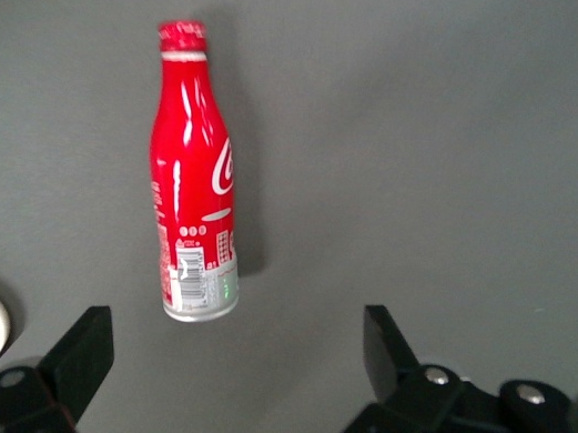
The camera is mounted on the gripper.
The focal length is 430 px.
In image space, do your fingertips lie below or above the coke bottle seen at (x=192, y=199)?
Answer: In the shot, the fingertips are below the coke bottle seen at (x=192, y=199).
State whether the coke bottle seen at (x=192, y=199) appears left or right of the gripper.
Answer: Left, that's it.
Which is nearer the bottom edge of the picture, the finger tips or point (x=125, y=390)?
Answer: Point (x=125, y=390) is nearer the bottom of the picture than the finger tips.
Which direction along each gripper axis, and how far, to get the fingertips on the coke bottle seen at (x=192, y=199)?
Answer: It's 1.2 inches to the left, 0.9 inches up and 3.8 inches forward in the gripper's frame.
